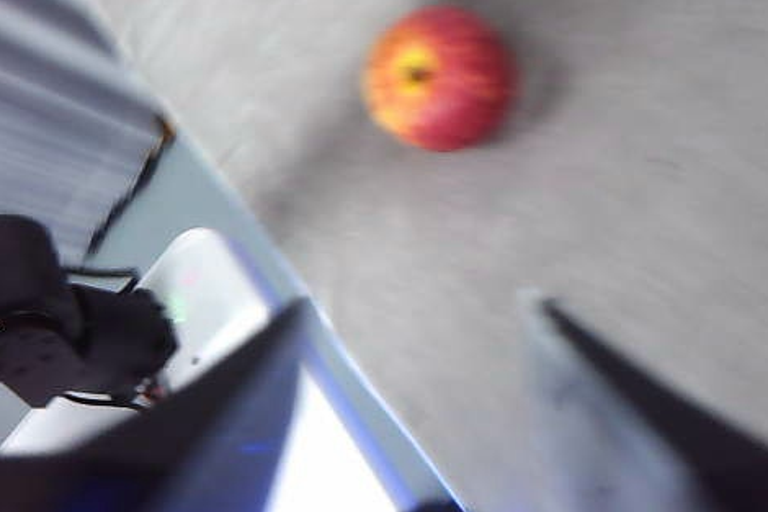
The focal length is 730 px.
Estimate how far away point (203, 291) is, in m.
0.47
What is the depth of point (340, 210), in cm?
43.3
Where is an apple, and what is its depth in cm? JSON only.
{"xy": [440, 77], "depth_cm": 35.4}
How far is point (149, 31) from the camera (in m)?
0.58
